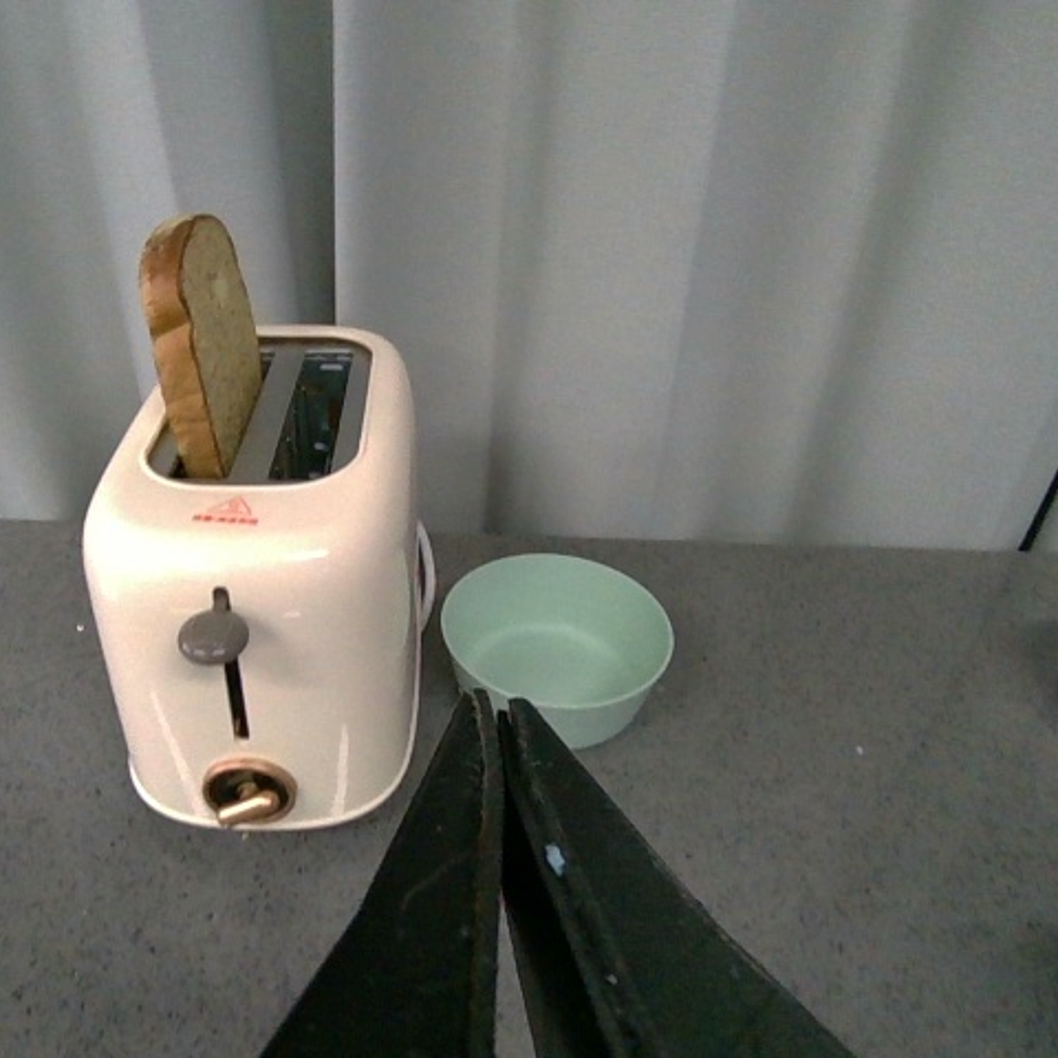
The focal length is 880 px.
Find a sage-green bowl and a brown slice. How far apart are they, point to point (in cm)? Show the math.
Sage-green bowl: pixel (565, 633), depth ≈ 51.8 cm
Brown slice: pixel (197, 307), depth ≈ 35.7 cm
Difference in the image plane ≈ 23.2 cm
Depth difference = 51.8 - 35.7 = 16.1 cm
Total distance = √(difference in the image plane² + depth difference²) = √(23.2² + 16.1²) = 28.2 cm
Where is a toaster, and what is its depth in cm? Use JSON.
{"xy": [265, 596], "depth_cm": 31.3}
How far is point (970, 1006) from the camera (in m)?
0.34
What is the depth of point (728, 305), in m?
0.51
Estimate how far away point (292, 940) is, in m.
0.36
